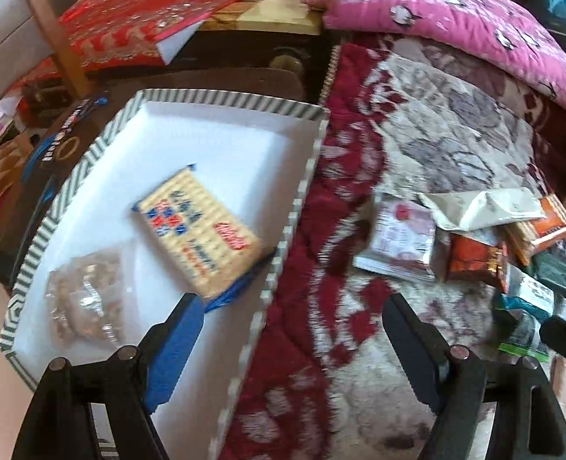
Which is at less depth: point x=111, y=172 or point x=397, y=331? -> point x=397, y=331
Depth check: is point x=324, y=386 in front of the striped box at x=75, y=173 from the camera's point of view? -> Yes
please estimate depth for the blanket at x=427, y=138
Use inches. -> 11.0
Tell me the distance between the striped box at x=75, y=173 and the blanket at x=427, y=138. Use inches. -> 15.5
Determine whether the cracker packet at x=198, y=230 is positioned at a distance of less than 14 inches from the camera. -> Yes
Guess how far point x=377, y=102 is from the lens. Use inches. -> 12.3
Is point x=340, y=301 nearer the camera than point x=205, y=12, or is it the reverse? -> point x=340, y=301
